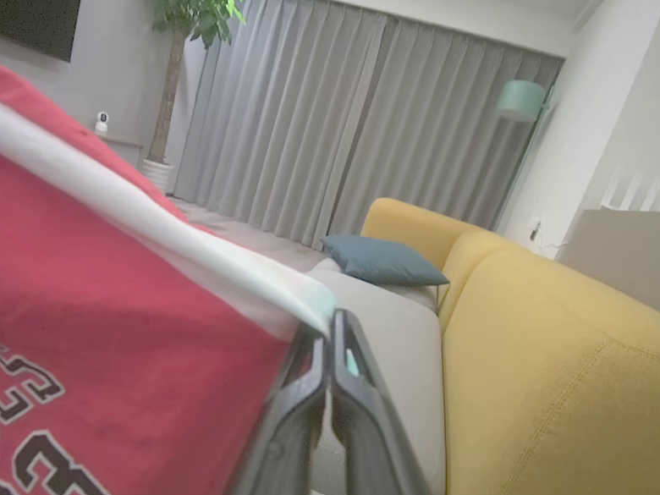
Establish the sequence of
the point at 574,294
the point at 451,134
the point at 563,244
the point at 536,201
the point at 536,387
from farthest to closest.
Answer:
the point at 451,134, the point at 536,201, the point at 563,244, the point at 574,294, the point at 536,387

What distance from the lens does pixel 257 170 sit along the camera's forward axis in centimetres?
405.6

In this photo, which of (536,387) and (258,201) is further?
(258,201)

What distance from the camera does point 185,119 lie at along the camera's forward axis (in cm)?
401.4

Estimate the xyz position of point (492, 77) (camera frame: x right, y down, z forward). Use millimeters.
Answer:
(1313, -1371, 3535)

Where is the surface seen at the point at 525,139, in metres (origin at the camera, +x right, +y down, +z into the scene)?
(1.586, -0.874, 3.502)

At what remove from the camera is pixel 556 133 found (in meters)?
2.612

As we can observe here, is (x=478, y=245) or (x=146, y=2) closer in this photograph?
(x=478, y=245)

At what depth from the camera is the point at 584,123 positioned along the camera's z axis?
2.085m

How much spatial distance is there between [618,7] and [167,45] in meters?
3.109

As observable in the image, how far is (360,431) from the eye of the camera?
0.220 feet

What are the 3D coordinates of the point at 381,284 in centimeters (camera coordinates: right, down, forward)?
(21.6, 15.9, 176.1)

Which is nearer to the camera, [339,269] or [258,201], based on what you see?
[339,269]

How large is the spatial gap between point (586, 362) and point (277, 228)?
3.675 m

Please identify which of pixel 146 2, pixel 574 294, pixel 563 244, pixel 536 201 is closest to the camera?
pixel 574 294

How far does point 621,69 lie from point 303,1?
9.268 feet

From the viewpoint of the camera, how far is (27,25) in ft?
7.746

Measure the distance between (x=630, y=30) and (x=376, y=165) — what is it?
212.6 centimetres

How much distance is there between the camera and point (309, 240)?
13.091 ft

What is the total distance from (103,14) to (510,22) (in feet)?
9.733

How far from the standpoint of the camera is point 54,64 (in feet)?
8.778

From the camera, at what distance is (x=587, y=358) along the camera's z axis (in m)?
0.494

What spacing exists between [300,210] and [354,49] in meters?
1.442
